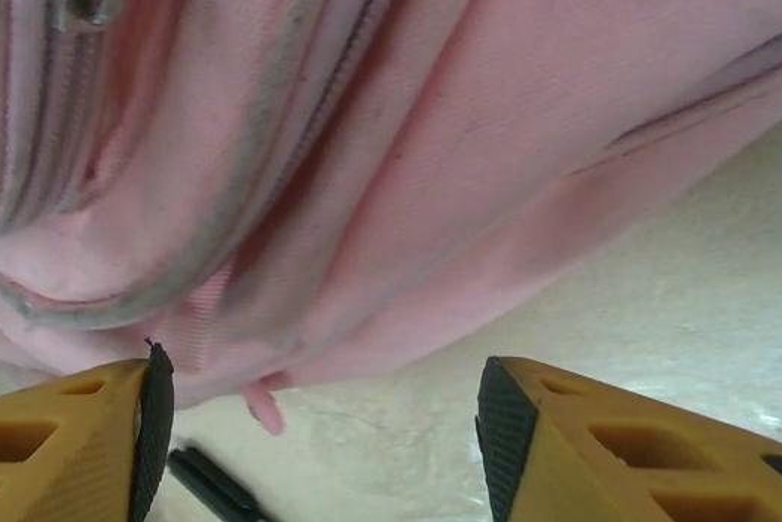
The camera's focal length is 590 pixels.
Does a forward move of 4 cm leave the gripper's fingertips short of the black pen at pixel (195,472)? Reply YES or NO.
YES
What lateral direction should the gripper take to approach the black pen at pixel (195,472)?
left
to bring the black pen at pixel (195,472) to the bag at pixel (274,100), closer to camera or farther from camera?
closer
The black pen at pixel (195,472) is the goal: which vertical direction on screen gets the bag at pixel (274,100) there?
down
